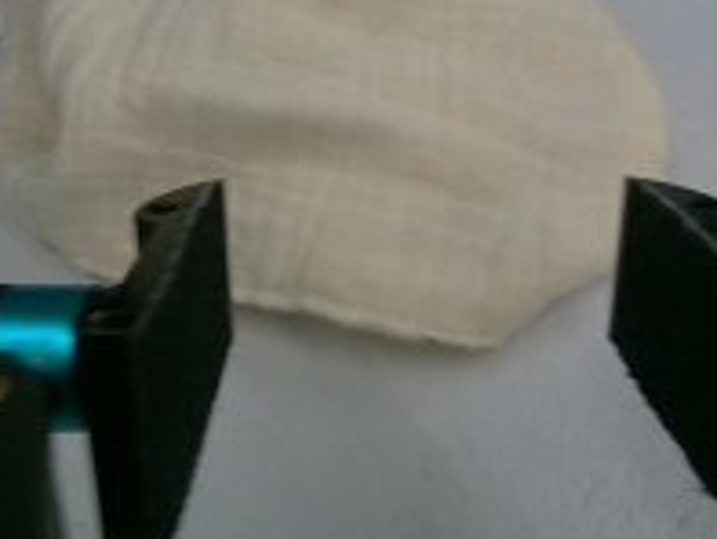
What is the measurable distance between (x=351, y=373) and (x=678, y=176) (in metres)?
0.10

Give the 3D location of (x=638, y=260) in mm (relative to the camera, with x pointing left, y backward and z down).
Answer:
(-34, -97, -1)

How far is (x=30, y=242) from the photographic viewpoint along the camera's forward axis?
0.20 metres

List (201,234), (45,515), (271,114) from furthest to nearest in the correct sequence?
(271,114) > (201,234) > (45,515)

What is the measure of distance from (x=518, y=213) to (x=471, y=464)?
0.179 feet

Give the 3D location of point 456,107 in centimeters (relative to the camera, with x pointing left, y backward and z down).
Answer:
(-2.1, -17.2, -3.6)

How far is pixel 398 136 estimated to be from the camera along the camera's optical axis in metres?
0.17

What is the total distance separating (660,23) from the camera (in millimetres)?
237

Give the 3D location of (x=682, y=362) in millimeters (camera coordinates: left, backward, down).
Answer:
(-35, -88, 10)

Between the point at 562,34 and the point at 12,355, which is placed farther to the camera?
the point at 562,34

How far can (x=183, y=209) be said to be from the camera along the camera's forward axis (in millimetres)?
95

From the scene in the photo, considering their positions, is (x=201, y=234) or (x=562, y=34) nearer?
(x=201, y=234)

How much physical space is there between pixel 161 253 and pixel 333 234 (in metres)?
0.09

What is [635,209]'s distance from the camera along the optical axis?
0.10m

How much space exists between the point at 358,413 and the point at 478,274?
3.9 centimetres

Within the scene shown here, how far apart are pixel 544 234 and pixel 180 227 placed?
0.346 ft

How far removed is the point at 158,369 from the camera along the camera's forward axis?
7.6cm

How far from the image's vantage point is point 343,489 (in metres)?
0.16

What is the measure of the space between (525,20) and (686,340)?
116 mm

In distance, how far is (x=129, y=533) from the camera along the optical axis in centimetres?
7.4

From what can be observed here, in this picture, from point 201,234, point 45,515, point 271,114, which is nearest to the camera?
point 45,515

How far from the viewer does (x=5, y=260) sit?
19.6 centimetres

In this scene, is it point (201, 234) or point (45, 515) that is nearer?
point (45, 515)
